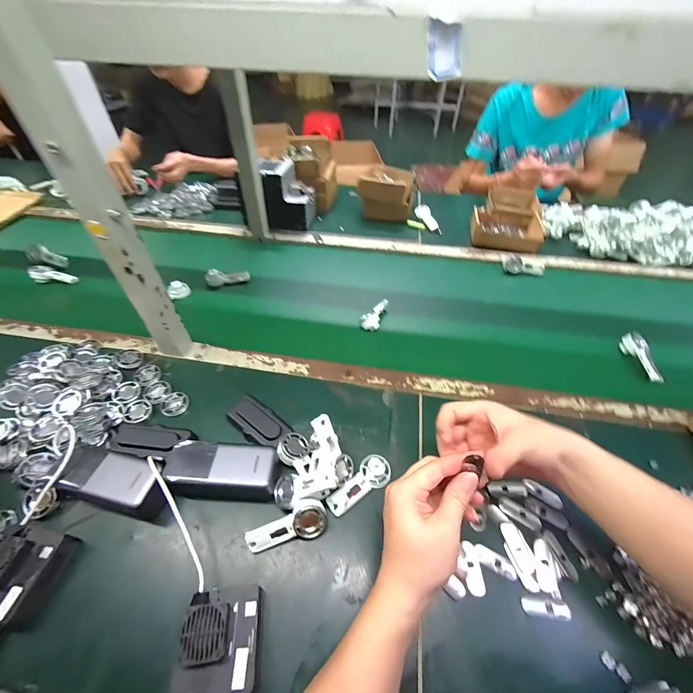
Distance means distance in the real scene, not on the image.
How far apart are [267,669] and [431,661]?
0.535ft

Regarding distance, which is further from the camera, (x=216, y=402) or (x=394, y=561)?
(x=216, y=402)

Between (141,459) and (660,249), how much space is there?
1.17 m

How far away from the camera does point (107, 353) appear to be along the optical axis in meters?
0.53

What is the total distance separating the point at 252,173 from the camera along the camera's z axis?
0.75m

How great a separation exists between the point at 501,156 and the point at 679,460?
3.619 ft

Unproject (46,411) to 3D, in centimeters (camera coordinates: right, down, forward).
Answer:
(-43.3, 9.4, 45.3)

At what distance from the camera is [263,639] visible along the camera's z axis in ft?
1.06

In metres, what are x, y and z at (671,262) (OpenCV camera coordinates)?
(0.791, -0.205, 0.766)

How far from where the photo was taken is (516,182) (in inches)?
39.39

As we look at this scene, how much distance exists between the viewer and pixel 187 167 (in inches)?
39.70

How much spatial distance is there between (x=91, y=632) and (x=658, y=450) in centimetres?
73.9

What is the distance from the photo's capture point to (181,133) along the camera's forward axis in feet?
3.79

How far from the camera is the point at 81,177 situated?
1.147ft

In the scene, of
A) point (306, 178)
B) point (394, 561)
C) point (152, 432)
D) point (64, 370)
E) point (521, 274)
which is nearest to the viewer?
point (394, 561)

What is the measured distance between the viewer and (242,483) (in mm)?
376

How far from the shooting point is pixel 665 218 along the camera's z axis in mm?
811

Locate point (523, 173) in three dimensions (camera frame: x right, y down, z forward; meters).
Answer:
(0.550, -0.537, 0.976)

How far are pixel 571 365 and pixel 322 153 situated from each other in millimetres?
898

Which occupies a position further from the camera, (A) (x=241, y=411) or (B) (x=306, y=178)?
(B) (x=306, y=178)

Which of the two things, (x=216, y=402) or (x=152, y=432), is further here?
(x=216, y=402)

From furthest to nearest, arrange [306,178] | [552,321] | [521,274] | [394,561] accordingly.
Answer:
[306,178] → [521,274] → [552,321] → [394,561]

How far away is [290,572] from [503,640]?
23.1cm
